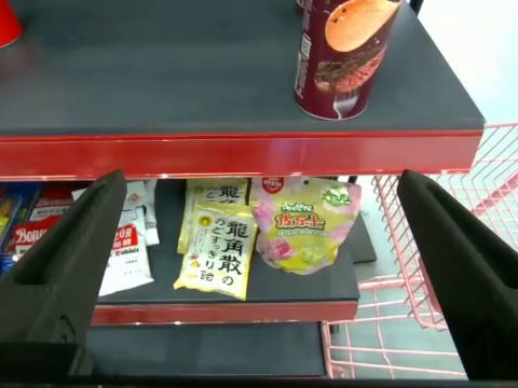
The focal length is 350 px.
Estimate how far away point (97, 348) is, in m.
0.96
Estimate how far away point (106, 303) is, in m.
0.64
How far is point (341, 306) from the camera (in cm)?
64.2
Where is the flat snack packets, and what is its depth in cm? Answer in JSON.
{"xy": [229, 243], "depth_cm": 68.0}
